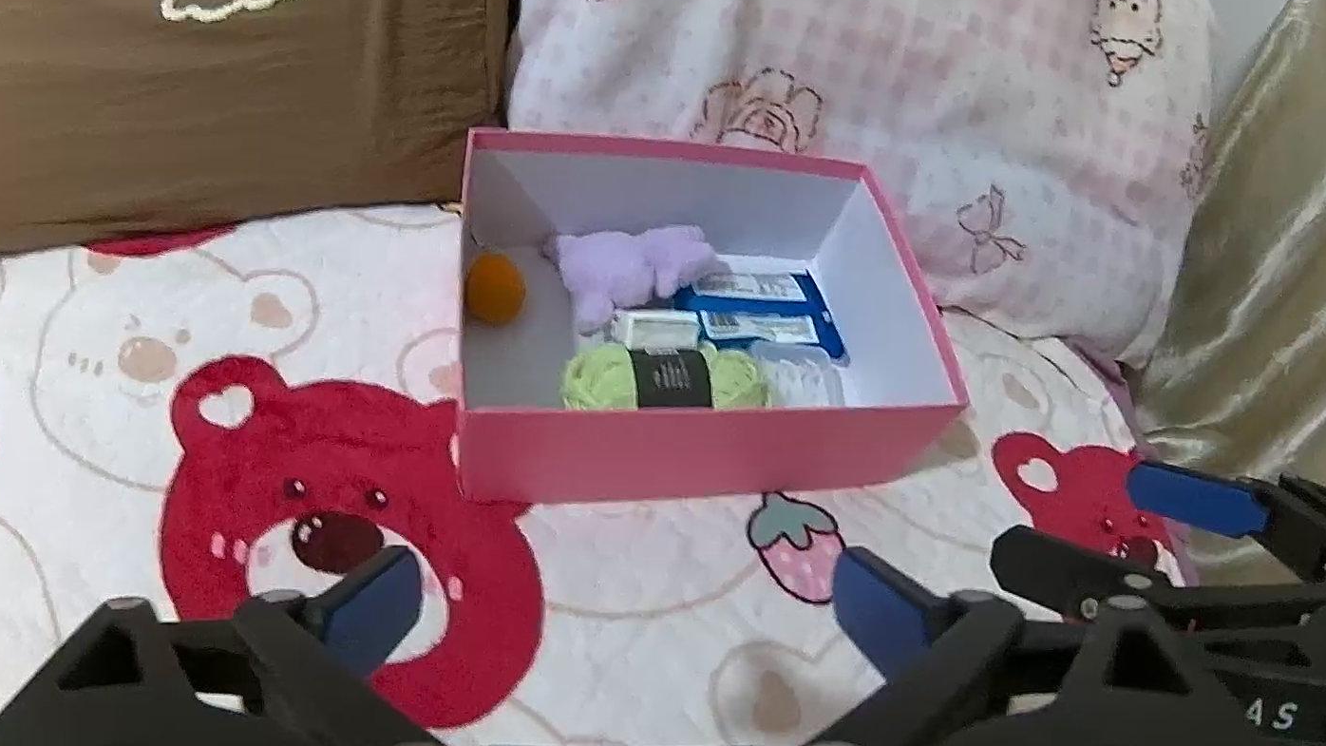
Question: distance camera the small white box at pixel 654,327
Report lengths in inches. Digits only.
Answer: 15.8

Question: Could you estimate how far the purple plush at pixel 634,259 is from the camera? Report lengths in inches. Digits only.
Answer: 17.9

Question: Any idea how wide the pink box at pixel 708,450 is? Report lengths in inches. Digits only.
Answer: 11.0

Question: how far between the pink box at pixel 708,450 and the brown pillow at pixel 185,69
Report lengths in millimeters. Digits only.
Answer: 446

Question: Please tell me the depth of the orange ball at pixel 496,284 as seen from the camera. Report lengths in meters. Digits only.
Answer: 0.455

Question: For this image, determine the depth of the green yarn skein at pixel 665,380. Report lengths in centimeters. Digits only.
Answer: 38.5

